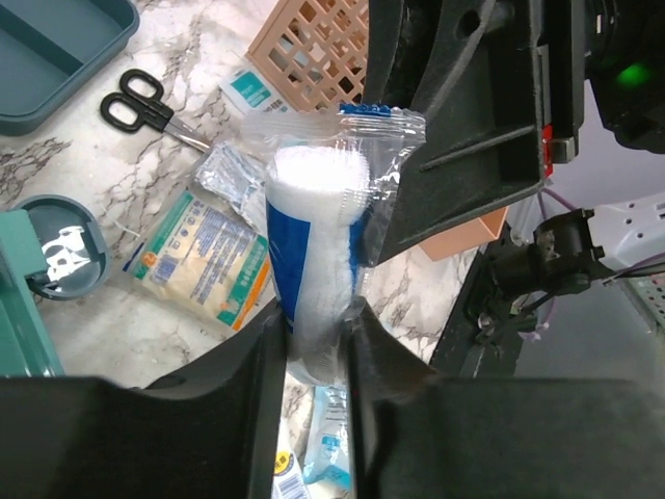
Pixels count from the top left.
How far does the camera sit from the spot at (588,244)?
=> About 44.4 centimetres.
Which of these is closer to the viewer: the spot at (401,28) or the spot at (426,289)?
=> The spot at (401,28).
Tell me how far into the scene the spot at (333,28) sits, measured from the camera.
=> About 36.3 centimetres.
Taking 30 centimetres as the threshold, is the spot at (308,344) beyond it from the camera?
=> No.
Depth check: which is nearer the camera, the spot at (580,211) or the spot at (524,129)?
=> The spot at (524,129).
